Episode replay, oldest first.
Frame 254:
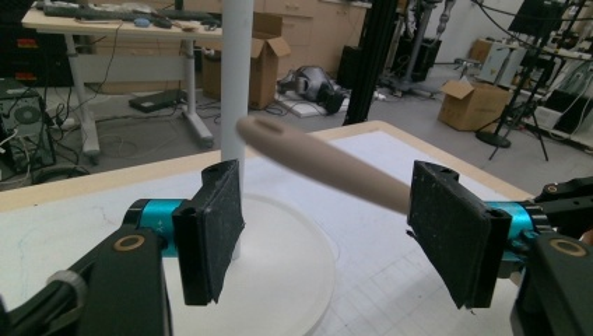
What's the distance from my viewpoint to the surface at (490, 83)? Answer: 330.8 centimetres.
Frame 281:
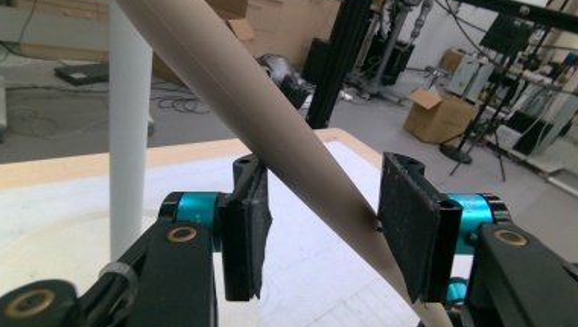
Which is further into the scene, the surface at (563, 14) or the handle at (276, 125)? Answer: The surface at (563, 14).
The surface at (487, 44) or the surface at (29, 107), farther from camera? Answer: The surface at (487, 44).
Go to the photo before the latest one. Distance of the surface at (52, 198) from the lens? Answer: 36.1 centimetres.
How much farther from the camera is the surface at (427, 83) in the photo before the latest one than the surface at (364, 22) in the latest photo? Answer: 236.3 centimetres.
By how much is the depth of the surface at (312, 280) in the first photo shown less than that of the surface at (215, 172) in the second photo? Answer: 15.6 centimetres.
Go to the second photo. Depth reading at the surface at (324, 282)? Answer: 33.5 centimetres.
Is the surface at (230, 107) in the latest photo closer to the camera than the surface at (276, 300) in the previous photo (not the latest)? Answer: Yes.
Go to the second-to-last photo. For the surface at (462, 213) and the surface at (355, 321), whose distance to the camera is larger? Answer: The surface at (355, 321).
